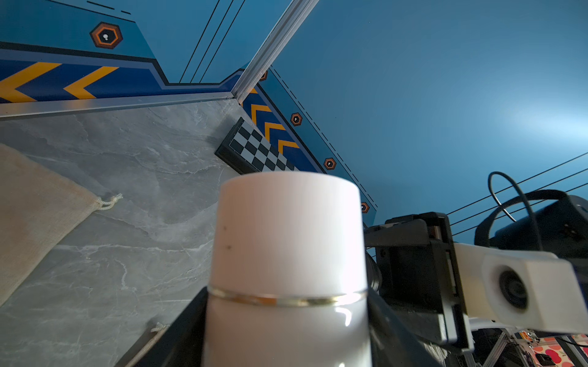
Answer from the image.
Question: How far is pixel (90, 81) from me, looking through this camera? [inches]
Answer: 14.7

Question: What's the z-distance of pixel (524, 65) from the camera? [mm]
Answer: 487

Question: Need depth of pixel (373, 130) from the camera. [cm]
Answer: 66.9

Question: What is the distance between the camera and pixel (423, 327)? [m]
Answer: 0.155

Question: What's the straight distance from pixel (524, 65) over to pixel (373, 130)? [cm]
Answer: 35.3

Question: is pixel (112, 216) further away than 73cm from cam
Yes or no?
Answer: No

